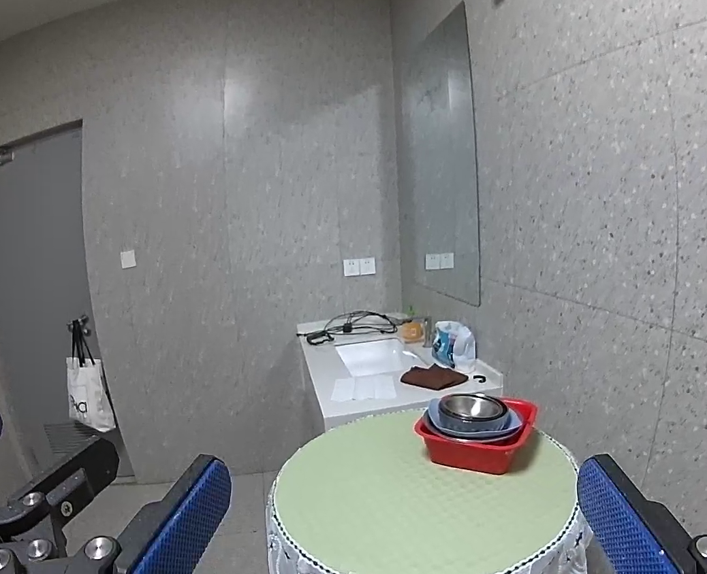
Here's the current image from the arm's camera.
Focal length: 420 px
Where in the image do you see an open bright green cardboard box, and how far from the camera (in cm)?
Not in view.

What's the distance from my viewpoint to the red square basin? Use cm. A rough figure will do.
Around 70 centimetres.

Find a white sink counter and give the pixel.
column 370, row 375

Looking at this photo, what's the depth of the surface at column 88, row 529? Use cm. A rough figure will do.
Around 164 centimetres.

